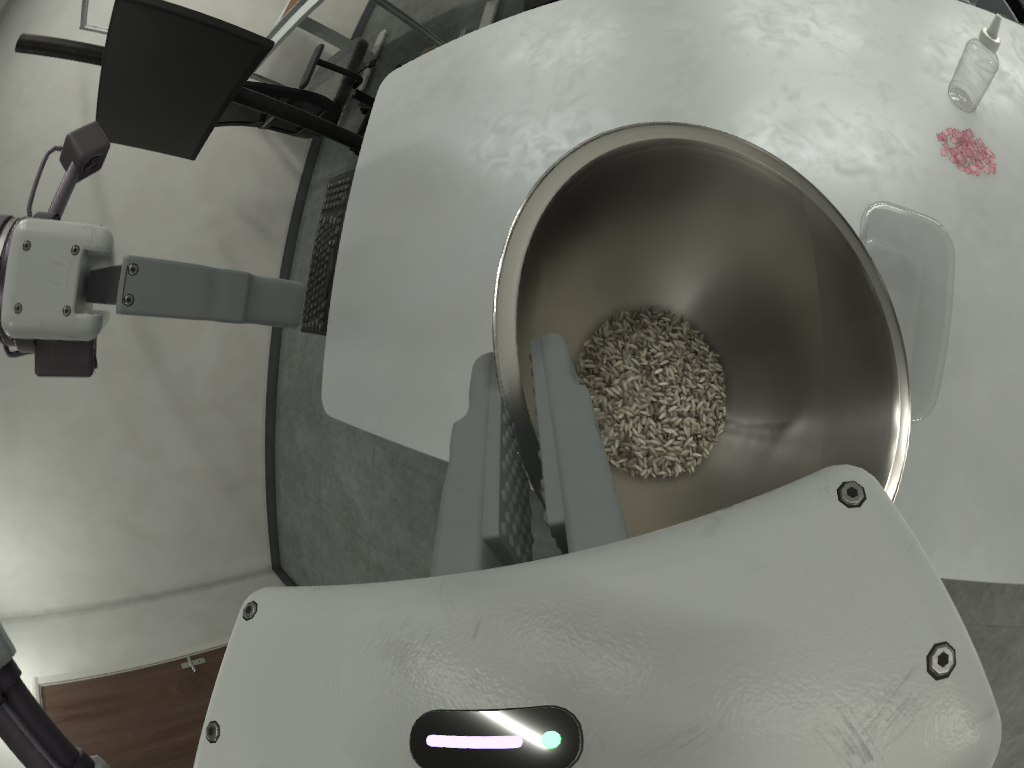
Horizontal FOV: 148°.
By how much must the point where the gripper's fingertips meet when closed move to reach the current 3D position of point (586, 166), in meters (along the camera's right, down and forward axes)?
(0.023, -0.066, -0.016)

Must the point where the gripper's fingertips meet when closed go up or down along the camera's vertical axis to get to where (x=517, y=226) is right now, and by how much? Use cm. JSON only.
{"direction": "up", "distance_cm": 3.5}

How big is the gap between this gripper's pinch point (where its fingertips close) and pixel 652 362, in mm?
113

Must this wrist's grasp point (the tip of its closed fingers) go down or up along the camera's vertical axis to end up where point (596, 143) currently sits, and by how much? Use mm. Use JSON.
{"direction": "up", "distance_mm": 77}

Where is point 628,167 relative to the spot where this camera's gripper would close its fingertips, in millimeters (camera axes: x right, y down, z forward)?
(45, -78, 1)

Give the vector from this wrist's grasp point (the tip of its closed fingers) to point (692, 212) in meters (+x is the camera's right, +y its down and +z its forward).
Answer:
(0.091, -0.077, 0.037)

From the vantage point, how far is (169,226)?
155.4 centimetres

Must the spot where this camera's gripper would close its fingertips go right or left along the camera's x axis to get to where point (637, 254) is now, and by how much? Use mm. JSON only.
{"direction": "right", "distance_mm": 66}

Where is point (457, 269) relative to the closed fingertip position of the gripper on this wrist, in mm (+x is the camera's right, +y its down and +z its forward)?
(-74, -132, 343)

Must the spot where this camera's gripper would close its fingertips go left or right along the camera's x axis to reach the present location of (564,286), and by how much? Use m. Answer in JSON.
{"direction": "right", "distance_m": 0.022}

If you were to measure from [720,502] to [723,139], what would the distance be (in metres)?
0.18

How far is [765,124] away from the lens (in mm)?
278

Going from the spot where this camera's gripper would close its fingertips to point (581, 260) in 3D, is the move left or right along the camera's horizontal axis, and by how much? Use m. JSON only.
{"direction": "right", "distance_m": 0.031}

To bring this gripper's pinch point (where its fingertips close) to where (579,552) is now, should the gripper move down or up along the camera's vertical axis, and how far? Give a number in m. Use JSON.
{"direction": "down", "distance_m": 0.036}

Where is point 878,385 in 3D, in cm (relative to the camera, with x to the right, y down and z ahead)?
(18.3, 0.1, 13.8)

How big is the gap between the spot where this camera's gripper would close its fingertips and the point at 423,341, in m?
0.40

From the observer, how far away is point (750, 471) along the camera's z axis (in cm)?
19.6

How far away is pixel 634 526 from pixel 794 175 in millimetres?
189

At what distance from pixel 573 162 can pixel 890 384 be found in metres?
0.18

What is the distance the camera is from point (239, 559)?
7.276 feet
